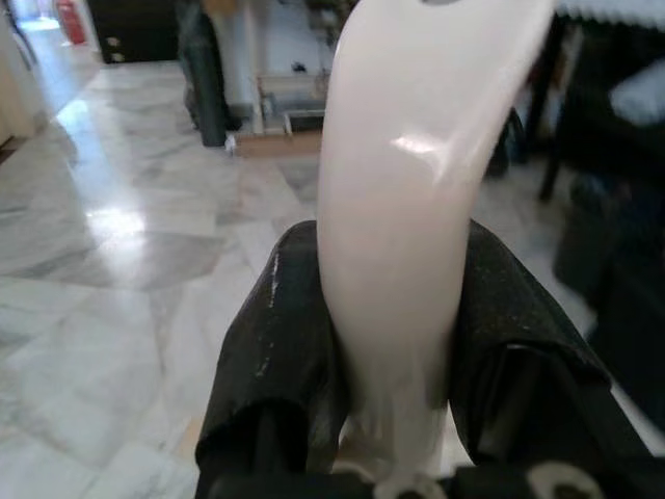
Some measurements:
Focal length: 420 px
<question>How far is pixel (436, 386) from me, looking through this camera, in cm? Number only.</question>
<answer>6.9</answer>
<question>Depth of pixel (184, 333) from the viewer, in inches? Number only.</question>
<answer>40.9</answer>
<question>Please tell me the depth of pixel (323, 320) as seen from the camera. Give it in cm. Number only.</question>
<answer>6.2</answer>
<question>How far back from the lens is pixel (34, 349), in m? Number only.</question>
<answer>0.997</answer>
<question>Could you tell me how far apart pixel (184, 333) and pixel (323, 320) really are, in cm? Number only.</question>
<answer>106.5</answer>
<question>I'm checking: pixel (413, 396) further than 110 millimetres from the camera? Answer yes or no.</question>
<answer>No</answer>
